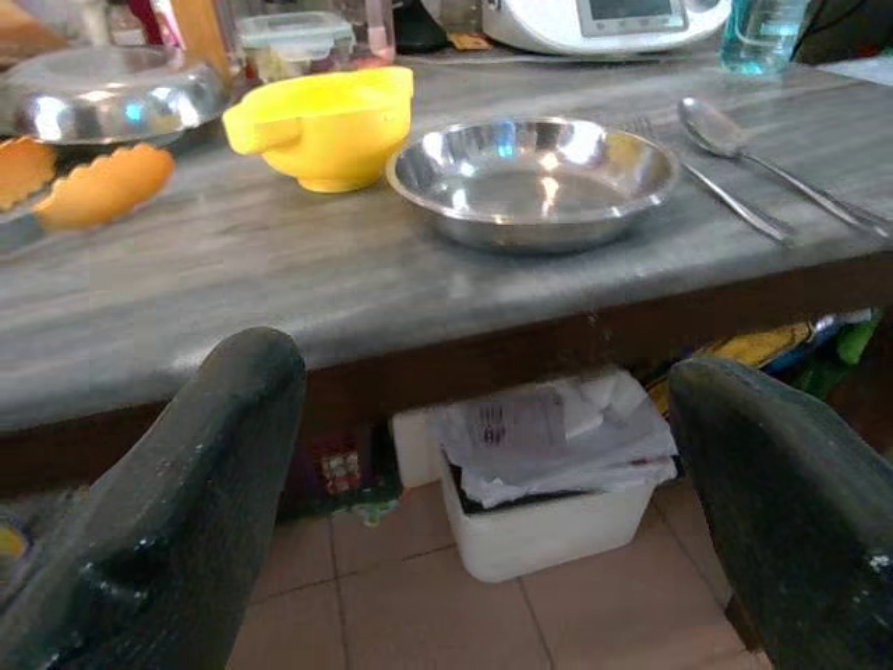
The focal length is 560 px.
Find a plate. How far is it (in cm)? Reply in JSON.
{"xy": [533, 173], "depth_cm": 34.3}
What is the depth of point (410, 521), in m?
1.015
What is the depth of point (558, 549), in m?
0.907
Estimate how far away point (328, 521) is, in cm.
102.1
